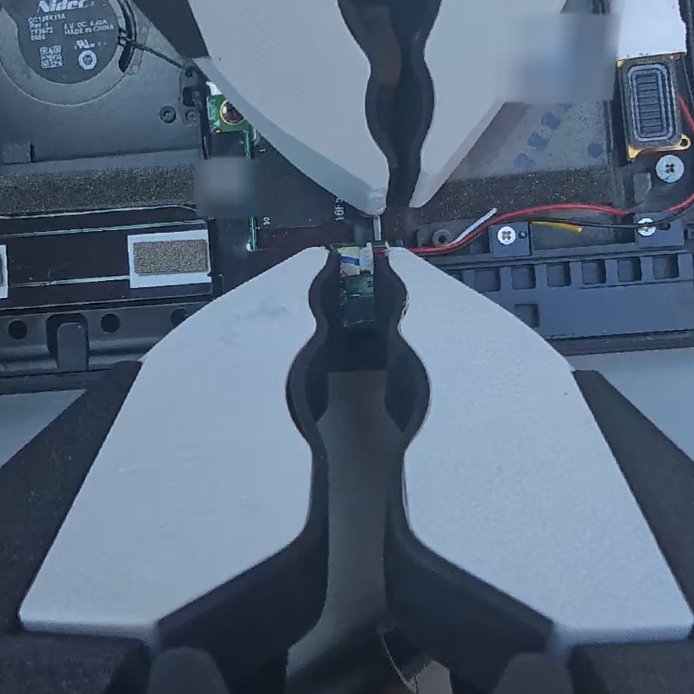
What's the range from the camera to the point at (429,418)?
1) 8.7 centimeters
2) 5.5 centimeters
1
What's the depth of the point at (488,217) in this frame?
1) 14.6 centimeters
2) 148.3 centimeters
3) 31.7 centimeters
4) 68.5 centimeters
1
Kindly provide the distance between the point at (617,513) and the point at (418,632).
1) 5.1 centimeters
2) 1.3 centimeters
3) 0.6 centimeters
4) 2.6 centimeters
4
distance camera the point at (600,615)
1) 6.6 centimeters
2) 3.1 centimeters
1
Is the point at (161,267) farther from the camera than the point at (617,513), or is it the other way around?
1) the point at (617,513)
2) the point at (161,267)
2
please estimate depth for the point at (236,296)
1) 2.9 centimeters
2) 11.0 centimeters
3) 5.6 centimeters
2
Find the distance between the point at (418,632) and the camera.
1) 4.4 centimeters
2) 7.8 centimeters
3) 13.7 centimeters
2
